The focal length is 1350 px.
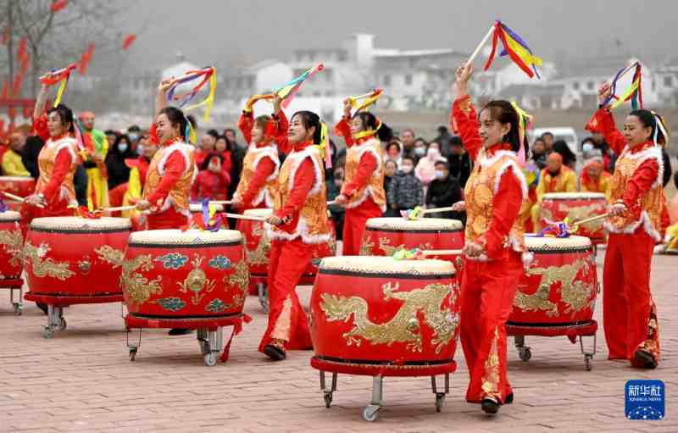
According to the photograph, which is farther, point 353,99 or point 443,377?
point 353,99

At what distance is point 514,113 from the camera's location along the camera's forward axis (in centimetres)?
717

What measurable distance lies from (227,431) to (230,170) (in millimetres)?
11348

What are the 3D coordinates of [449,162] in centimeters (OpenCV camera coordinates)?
(155, -76, 1881)

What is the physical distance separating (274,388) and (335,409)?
2.44 feet

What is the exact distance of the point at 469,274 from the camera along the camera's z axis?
23.3 ft

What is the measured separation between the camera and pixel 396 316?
662 cm

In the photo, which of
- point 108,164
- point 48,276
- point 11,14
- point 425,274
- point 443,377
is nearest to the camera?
point 425,274

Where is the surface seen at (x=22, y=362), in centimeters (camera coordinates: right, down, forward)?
(-204, 94, 868)

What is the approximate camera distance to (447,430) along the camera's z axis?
6.55 meters

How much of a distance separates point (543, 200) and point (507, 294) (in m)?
8.02

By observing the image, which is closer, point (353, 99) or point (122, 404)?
point (122, 404)

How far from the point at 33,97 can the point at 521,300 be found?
23099mm

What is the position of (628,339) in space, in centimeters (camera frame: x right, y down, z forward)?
(185, 78, 859)

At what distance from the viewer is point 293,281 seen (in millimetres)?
8914

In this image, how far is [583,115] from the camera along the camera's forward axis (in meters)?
62.8

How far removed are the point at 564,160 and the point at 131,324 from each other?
9373mm

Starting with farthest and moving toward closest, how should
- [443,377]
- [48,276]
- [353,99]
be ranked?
[353,99] > [48,276] > [443,377]

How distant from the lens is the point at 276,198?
30.9 ft

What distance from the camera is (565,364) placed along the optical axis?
862 cm

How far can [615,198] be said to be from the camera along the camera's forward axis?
877 cm

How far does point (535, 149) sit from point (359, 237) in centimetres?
746

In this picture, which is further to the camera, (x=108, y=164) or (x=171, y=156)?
(x=108, y=164)
